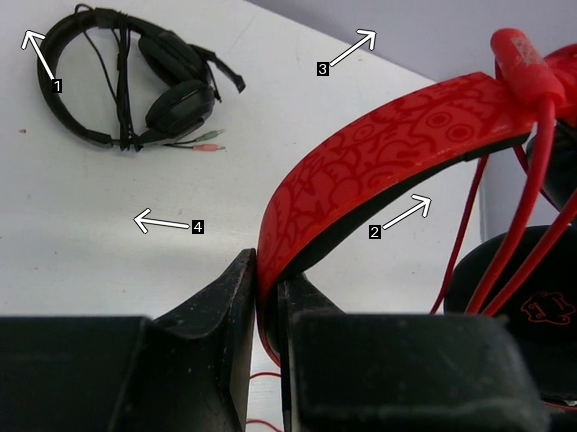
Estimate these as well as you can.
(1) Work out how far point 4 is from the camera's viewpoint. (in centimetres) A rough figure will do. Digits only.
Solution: 44
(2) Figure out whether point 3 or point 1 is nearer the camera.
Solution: point 1
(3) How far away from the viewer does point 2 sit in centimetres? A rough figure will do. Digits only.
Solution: 68
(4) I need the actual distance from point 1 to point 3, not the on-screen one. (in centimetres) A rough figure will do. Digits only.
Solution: 51
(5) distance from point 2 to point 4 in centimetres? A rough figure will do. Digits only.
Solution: 52
